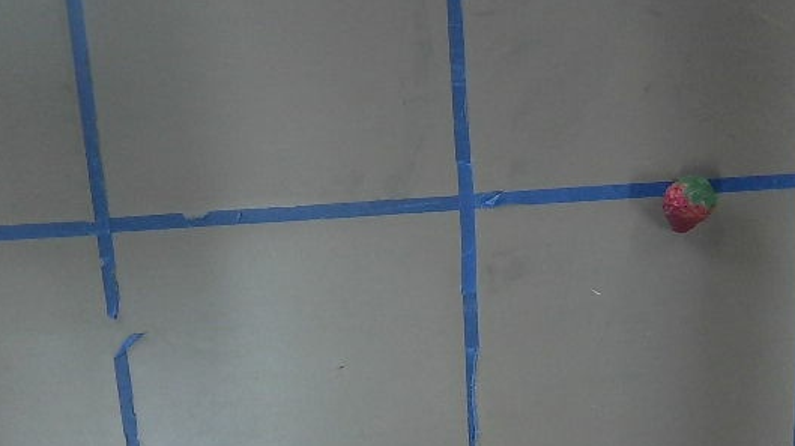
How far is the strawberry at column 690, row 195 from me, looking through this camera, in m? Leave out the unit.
0.444
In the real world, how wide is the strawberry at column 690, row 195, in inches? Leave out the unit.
1.3
